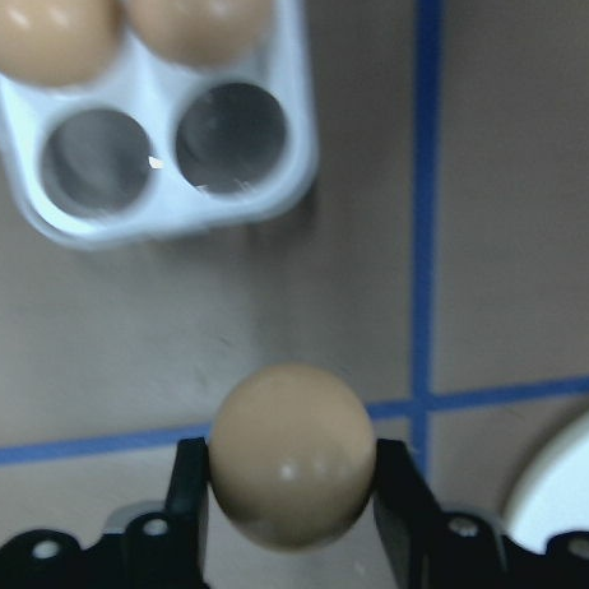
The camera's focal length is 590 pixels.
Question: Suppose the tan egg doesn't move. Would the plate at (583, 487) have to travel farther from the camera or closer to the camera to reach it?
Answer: closer

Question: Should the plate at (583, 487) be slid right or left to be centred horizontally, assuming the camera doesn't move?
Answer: left

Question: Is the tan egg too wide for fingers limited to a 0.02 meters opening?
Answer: yep

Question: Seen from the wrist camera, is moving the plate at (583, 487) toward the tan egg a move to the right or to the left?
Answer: left

